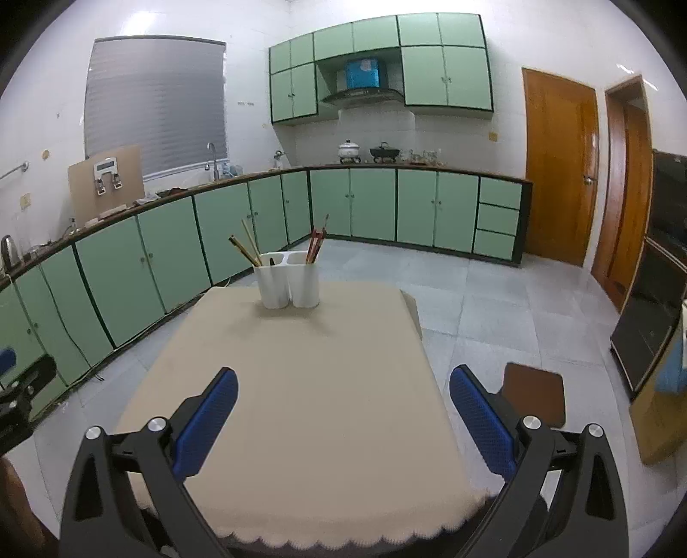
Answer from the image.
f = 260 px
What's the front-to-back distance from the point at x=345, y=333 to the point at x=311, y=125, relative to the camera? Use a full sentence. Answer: The additional distance from the camera to the point at x=311, y=125, beyond the point at x=345, y=333, is 7.3 feet.
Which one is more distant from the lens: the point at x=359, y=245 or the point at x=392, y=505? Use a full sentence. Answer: From the camera's viewpoint, the farther of the point at x=359, y=245 and the point at x=392, y=505 is the point at x=359, y=245.
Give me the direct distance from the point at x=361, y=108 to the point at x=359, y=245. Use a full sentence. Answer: A string stretched from the point at x=361, y=108 to the point at x=359, y=245 would measure 5.3 feet.
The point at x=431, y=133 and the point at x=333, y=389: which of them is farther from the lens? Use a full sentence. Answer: Seen from the camera, of the point at x=431, y=133 and the point at x=333, y=389 the further one is the point at x=431, y=133.
